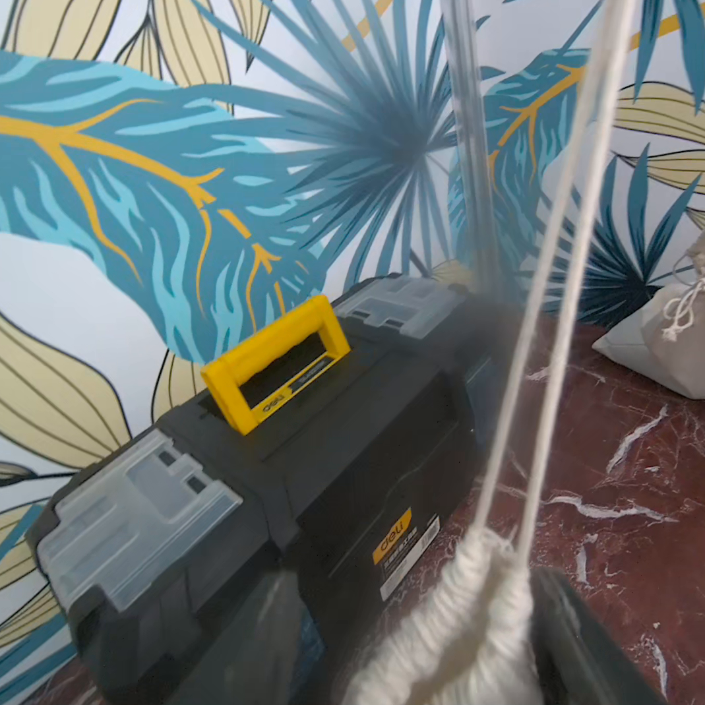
The breadth of the toolbox is about 0.233 m.
The z-distance from the camera to the toolbox is 0.308 m.
